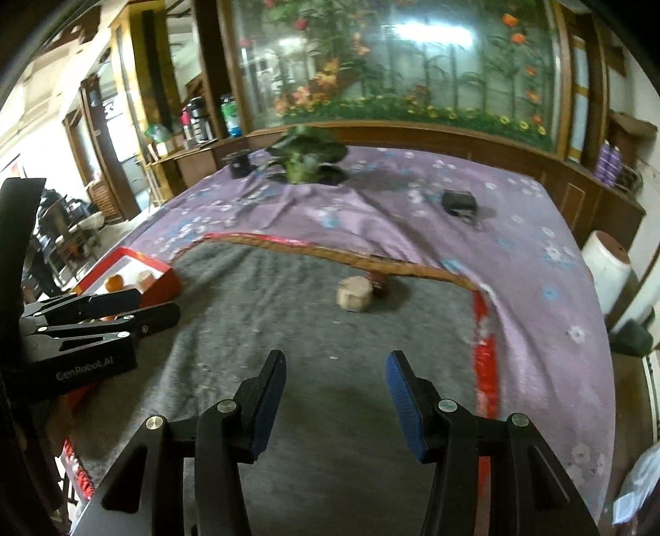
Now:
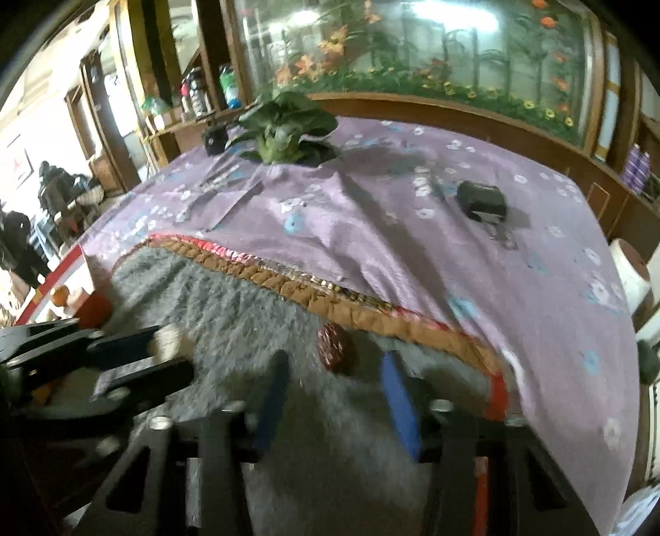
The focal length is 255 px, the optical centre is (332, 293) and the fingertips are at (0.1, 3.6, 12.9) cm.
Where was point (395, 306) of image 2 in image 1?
[409, 262]
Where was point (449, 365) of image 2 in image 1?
[445, 286]
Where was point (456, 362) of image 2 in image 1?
[449, 284]
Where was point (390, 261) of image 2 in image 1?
[401, 239]
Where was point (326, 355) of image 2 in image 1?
[374, 283]
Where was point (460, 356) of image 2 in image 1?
[451, 281]
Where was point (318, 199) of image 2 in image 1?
[346, 206]
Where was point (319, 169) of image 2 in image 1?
[340, 187]
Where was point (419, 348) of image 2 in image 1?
[426, 279]
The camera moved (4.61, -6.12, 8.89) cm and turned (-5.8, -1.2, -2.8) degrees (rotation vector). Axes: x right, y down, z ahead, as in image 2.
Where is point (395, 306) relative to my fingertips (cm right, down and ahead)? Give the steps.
Same point in image 1: (409, 262)
Lens distortion: small
Without the rotation = (409, 262) rotated by (5.8, 1.2, 2.8) degrees = (418, 239)
Shift in y = 239 − 306 = -67 px
Pixels from centre = 239 − 293 = -54 px
Depth = (focal length × move down − pixels from centre × move ahead) / shift = (255 × (-6.12) − (-54) × 8.89) / (-67) = (-1560.6 − (-480.06)) / (-67) = -1080.54 / (-67) = 16.1 cm
Right of the camera = (x − centre x) × depth / focal length = (395 − 332) × 16.1 / 255 = 4.0 cm
Down from the camera = (y − centre y) × depth / focal length = (306 − 293) × 16.1 / 255 = 0.8 cm
Offset = (right, down, depth) − fingertips = (4.0, 0.8, 16.1) − (0.1, 3.6, 12.9) = (3.9, -2.8, 3.2) cm
Would closing now pinch that exact spot? no
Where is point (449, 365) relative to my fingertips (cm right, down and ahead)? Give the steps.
Same point in image 1: (445, 286)
Lens distortion: too large to triangulate
Estimated depth ≈ 12.3 cm
Right of the camera ≈ 6.3 cm
Down from the camera ≈ 3.9 cm
Offset = (right, down, depth) − fingertips = (6.3, 3.9, 12.3) − (0.1, 3.6, 12.9) = (6.2, 0.3, -0.6) cm
Would closing now pinch that exact spot? no
